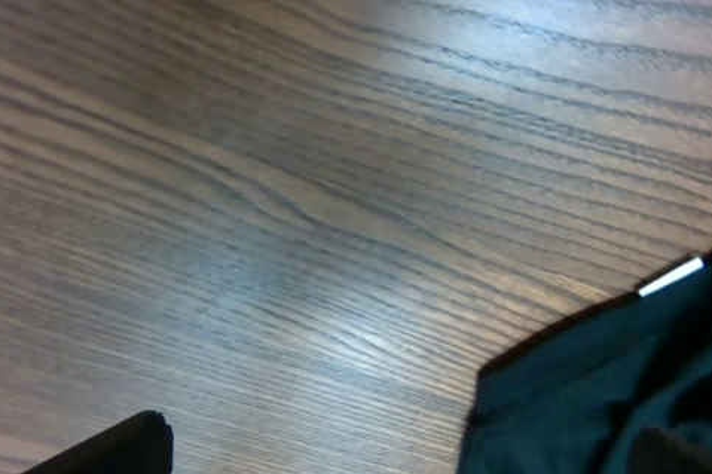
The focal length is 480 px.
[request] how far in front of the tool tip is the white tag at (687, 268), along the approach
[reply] For the fingertips to be even with the white tag at (687, 268), the arm must advance 4 in.
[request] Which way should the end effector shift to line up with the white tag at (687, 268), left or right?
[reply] To center on the white tag at (687, 268), the arm must translate right.
